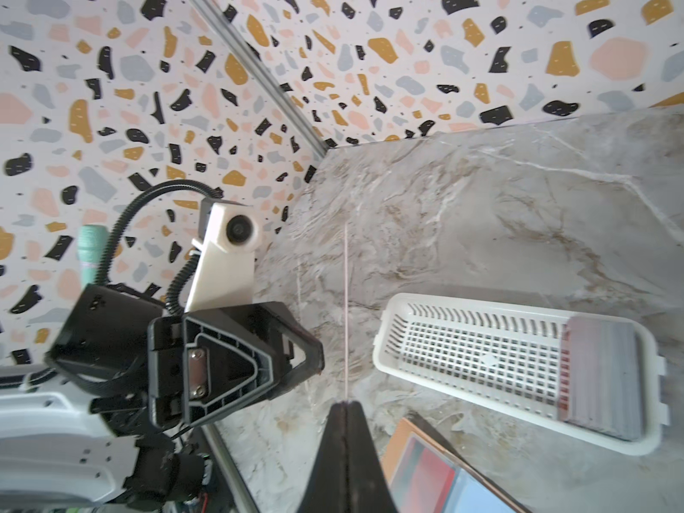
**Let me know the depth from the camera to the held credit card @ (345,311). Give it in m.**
roughly 0.521 m

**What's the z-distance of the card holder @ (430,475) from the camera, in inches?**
roughly 12.4 in

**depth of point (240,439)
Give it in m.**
roughly 0.522 m

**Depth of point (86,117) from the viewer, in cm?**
roughly 58.8 cm

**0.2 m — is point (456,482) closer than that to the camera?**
no

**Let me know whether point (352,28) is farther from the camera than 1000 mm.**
no

